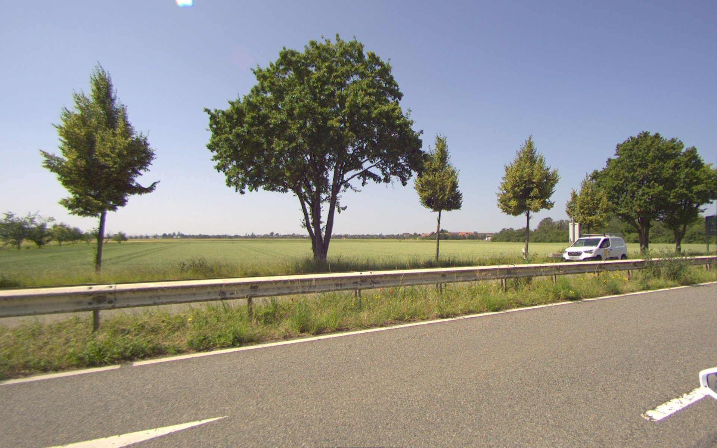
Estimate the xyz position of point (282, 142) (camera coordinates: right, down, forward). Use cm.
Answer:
(-332, -343, 1558)

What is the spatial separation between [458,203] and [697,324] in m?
21.9

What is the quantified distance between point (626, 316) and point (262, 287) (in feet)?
20.9

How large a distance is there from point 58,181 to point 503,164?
107 feet

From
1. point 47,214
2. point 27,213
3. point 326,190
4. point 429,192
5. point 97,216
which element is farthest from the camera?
point 47,214

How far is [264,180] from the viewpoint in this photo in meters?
19.3

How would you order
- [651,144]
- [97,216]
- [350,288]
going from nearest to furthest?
1. [350,288]
2. [97,216]
3. [651,144]

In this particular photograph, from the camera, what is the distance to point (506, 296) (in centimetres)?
768

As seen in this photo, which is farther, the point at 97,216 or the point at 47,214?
the point at 47,214

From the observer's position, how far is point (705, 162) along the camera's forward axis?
138ft

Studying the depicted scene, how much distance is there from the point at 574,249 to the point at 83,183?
26.4 m

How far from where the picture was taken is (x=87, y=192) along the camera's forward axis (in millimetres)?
17463

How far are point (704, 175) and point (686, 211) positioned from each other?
417 cm

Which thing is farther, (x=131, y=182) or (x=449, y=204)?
(x=449, y=204)

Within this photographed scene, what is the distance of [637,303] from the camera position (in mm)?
7821

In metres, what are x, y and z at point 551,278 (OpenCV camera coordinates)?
(4.75, 1.24, 9.21)

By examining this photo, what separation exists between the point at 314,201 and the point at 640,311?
52.6 ft

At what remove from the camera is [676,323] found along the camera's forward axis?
614 centimetres

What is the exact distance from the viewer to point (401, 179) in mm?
21887

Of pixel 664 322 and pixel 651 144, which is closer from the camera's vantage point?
pixel 664 322

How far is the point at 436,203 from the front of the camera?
2674 cm

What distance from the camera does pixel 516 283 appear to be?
9.64 m

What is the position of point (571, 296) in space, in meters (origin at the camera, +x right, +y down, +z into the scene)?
(4.87, 1.55, 8.51)
